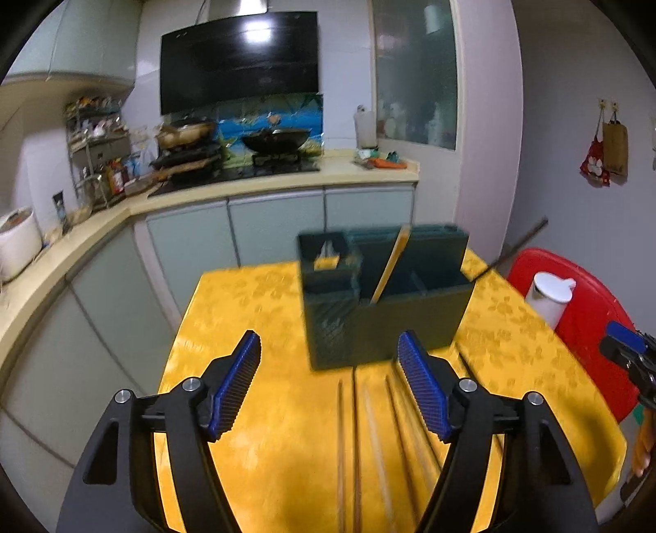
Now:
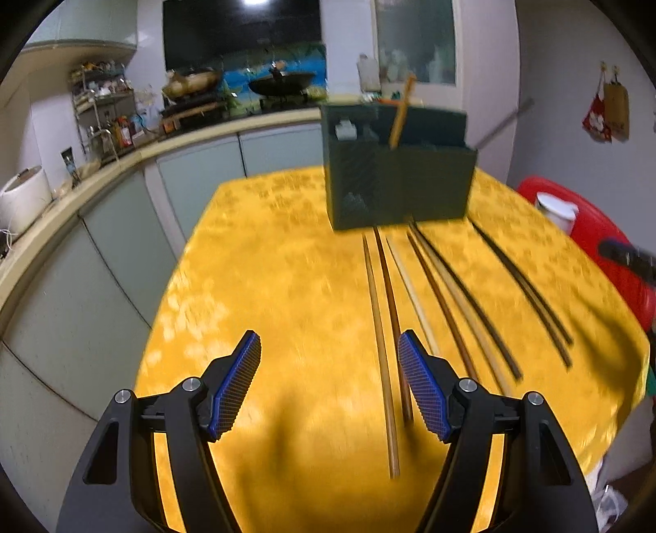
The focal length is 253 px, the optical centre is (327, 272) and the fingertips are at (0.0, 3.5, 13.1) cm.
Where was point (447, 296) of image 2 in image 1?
[411, 455]
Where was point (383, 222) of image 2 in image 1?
[363, 361]
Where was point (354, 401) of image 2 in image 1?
out of view
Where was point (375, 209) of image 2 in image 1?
[354, 352]
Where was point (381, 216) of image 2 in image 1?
[360, 357]
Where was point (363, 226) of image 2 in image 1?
[342, 367]
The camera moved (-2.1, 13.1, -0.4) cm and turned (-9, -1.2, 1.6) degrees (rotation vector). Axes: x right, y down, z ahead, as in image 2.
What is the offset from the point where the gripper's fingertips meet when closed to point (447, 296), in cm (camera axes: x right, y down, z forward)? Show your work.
Same point in image 1: (411, 455)
Lens distortion: too large to triangulate
Estimated depth ≈ 23.3 cm
Right of the camera ≈ 12.0 cm
Down from the camera ≈ 2.4 cm
Offset = (right, down, depth) − fingertips = (12.0, 2.4, 23.3) − (0.0, 3.5, 13.1) = (12.0, -1.1, 10.2) cm
If I closed now, would that point be between the fingertips? no
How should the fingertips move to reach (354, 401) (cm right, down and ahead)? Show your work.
Same point in image 1: out of view, so can't triangulate
Estimated depth ≈ 16.4 cm
Right of the camera ≈ 1.9 cm
Down from the camera ≈ 9.2 cm
Offset = (right, down, depth) − fingertips = (1.9, 9.2, 16.4) − (0.0, 3.5, 13.1) = (1.9, 5.7, 3.3) cm
If I closed now, would that point be between the fingertips? no
